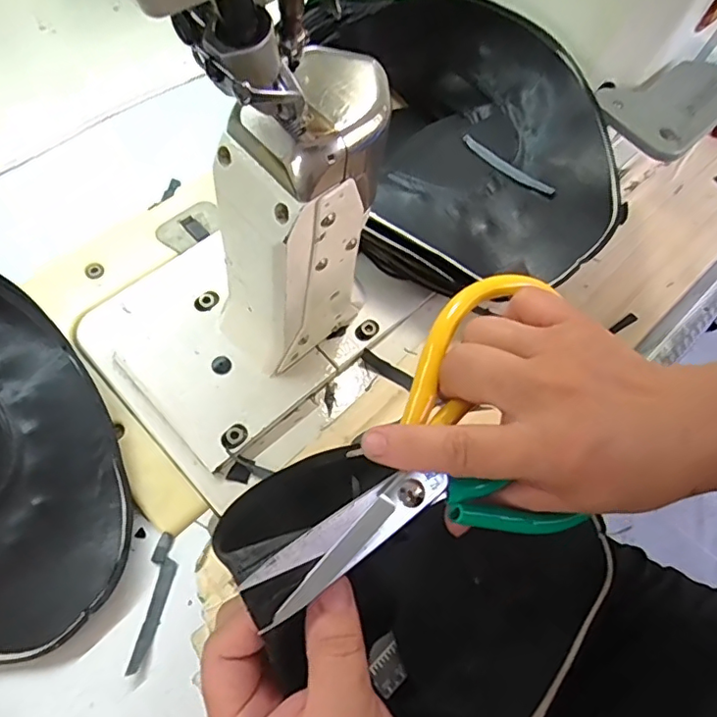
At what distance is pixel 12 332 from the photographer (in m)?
0.345

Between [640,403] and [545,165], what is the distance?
0.194 metres

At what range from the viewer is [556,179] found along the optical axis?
13.92 inches

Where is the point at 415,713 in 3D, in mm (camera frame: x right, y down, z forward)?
(29, 183, 282)

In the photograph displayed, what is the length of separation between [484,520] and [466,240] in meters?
0.178

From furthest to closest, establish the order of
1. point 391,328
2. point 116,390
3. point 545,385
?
point 391,328 → point 116,390 → point 545,385

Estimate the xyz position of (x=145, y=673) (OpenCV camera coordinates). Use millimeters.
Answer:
(-111, 164, 287)

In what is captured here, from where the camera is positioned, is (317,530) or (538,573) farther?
(538,573)

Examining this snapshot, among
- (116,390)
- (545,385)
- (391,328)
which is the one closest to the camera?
(545,385)

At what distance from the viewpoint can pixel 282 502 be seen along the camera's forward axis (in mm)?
304

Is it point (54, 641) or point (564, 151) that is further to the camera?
point (564, 151)

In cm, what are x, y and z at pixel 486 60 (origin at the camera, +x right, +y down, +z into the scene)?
(8.9, -20.7, 39.6)

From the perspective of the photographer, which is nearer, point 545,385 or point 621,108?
point 545,385

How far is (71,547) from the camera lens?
30.8 centimetres

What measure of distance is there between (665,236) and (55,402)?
452mm

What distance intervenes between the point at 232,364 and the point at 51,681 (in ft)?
0.635

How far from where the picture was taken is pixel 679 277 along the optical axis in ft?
1.377

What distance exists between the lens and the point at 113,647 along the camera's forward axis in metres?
0.291

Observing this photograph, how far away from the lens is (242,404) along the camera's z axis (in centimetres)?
34.6

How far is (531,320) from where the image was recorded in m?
0.244

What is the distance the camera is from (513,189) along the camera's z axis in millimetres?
359

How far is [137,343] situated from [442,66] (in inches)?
11.53

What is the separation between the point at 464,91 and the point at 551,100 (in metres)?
0.071
